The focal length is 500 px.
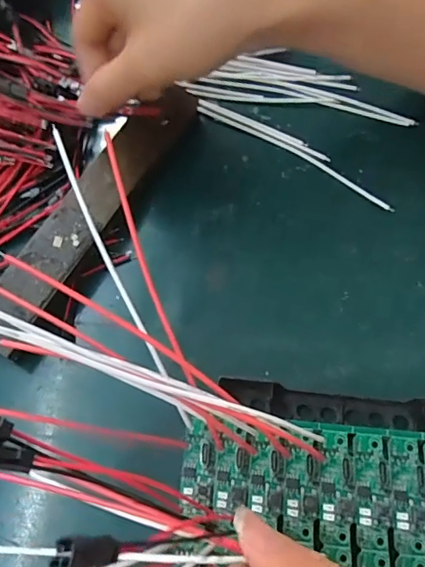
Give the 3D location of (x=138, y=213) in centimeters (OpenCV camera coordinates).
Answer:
(-4.4, -4.2, 29.1)

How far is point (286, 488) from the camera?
0.678 ft

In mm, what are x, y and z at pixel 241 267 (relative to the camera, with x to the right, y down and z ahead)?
(16, -9, 273)

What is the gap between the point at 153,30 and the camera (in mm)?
222

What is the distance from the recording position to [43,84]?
0.30 metres

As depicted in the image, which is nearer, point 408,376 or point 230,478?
point 230,478

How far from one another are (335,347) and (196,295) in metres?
0.08

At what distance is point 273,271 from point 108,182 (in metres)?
0.10

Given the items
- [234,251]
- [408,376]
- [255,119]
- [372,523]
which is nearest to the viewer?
[372,523]

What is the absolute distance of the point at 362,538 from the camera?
19.9 centimetres

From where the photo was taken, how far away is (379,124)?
0.31m

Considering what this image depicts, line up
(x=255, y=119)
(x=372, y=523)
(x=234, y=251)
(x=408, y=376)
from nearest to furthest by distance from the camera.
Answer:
(x=372, y=523), (x=408, y=376), (x=234, y=251), (x=255, y=119)

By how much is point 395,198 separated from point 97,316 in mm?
179

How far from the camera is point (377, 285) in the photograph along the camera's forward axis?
268 millimetres

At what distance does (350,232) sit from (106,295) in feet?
0.46

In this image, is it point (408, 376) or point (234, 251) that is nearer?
point (408, 376)

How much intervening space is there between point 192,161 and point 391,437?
0.19 metres

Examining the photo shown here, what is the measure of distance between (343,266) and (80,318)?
145 mm

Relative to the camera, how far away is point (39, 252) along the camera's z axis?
25.3 centimetres

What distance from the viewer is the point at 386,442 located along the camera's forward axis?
0.21 meters

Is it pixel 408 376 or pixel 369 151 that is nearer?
pixel 408 376

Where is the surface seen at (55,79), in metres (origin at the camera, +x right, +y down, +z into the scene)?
(-0.100, -0.130, 0.307)

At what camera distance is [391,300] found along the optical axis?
262mm
